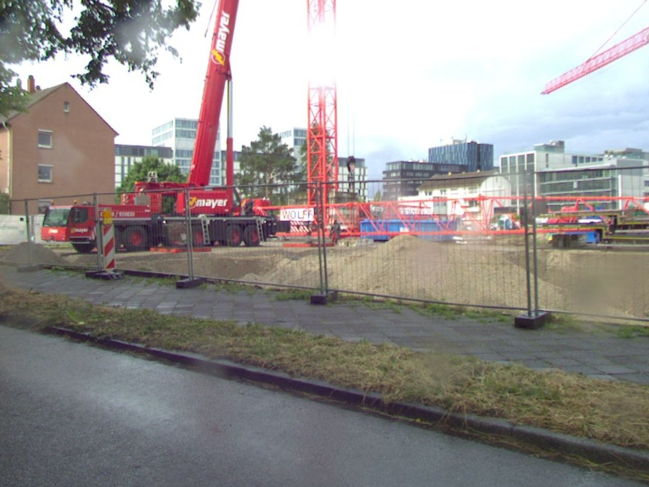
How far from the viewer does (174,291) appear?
11744 mm

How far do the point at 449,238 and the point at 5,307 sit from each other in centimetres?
3635

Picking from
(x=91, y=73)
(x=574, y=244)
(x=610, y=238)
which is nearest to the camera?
(x=91, y=73)

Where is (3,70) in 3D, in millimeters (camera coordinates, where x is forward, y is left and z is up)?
(20182, 11403, 5962)

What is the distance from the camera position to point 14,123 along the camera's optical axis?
44400mm

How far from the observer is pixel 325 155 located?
5500 cm

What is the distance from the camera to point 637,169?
7308mm

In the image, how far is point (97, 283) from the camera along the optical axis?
13328mm

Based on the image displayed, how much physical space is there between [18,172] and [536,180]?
1796 inches

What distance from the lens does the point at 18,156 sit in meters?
44.8

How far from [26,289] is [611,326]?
1899 centimetres

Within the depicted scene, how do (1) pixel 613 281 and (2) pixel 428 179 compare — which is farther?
(1) pixel 613 281

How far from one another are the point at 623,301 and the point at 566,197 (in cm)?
982

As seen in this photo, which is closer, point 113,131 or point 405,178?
point 405,178

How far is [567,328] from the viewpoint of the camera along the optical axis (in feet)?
70.7

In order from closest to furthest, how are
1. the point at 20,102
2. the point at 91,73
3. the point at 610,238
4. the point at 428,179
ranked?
1. the point at 428,179
2. the point at 91,73
3. the point at 20,102
4. the point at 610,238

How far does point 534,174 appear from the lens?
7.95 meters

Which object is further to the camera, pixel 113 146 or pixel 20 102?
pixel 113 146

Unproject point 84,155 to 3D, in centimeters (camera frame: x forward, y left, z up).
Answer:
(4949, 2048, 725)

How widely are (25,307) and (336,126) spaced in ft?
160

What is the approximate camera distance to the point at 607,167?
748cm

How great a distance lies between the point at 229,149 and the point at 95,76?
26.1m

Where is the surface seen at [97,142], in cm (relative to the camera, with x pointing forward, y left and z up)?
(5043, 1979, 852)
